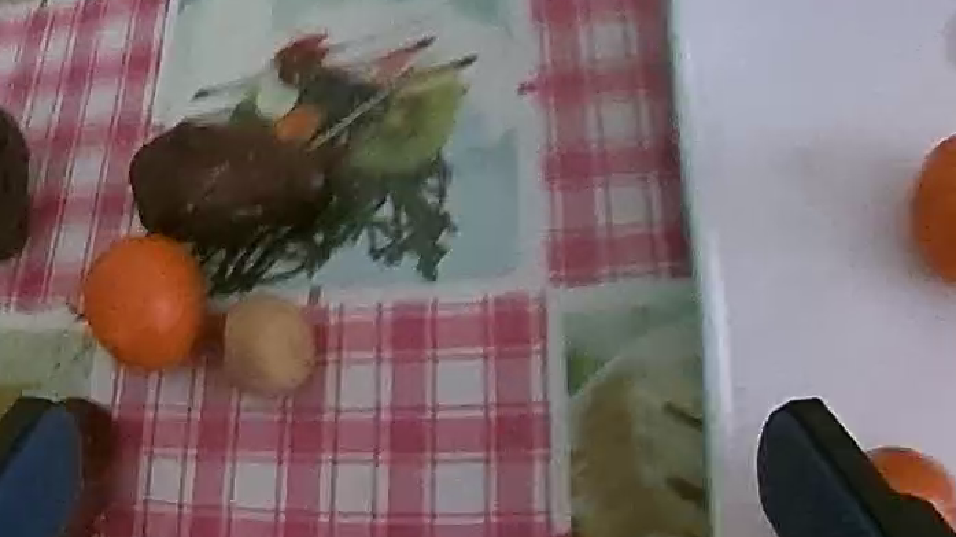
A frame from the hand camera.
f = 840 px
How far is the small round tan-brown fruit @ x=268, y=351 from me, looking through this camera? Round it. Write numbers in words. Nineteen centimetres.
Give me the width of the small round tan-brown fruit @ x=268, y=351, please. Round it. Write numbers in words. Two centimetres.
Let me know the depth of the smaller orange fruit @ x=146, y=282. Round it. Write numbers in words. Twenty centimetres.
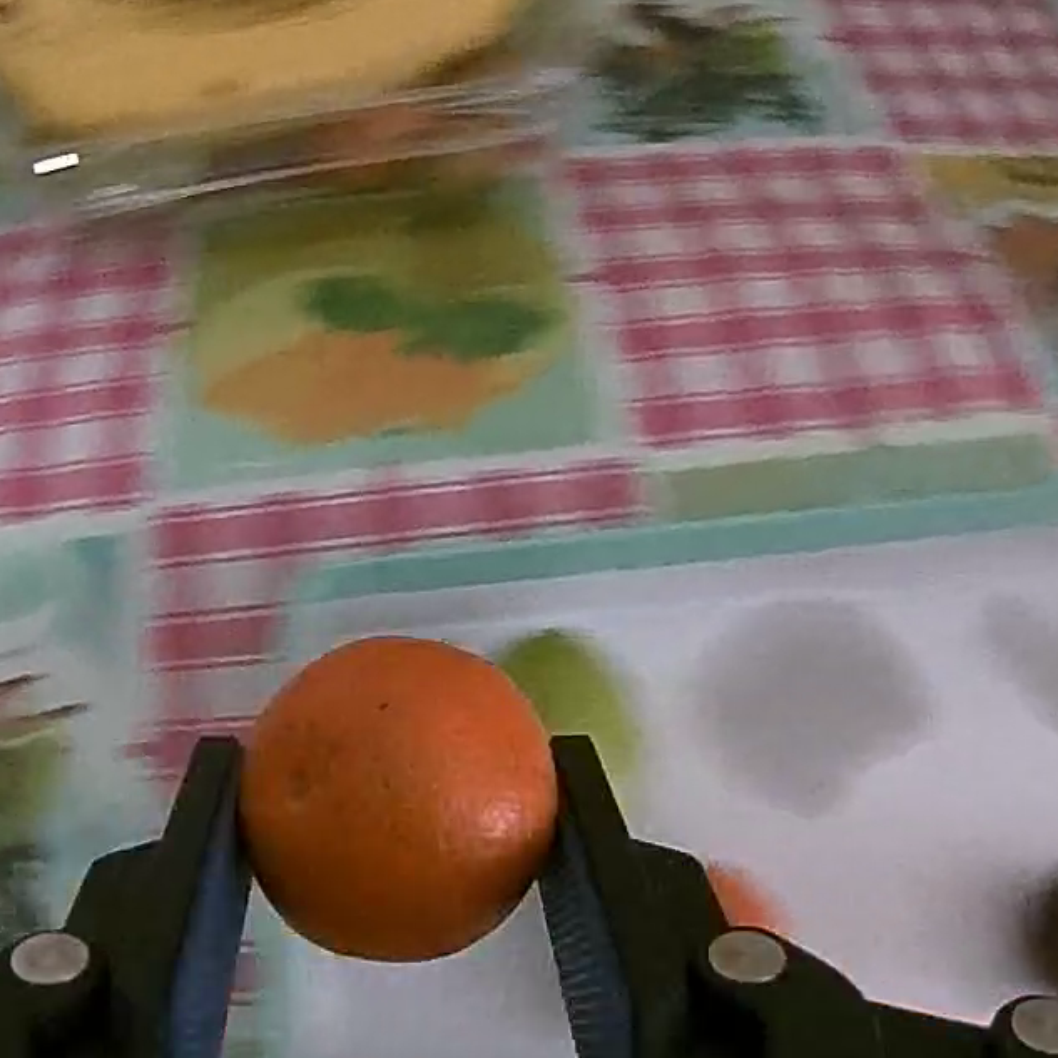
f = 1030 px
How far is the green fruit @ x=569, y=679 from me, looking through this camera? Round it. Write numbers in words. Nineteen centimetres.
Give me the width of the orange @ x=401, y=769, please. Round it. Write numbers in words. Three centimetres.
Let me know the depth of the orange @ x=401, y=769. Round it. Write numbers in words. Ten centimetres.
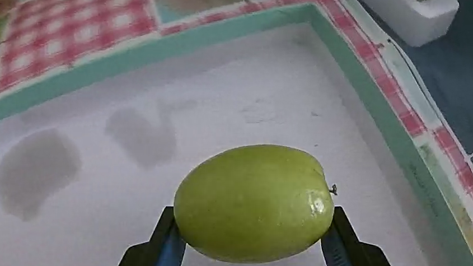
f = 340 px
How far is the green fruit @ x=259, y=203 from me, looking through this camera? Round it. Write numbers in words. Nine centimetres.
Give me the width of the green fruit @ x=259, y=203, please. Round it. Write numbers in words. Five centimetres.
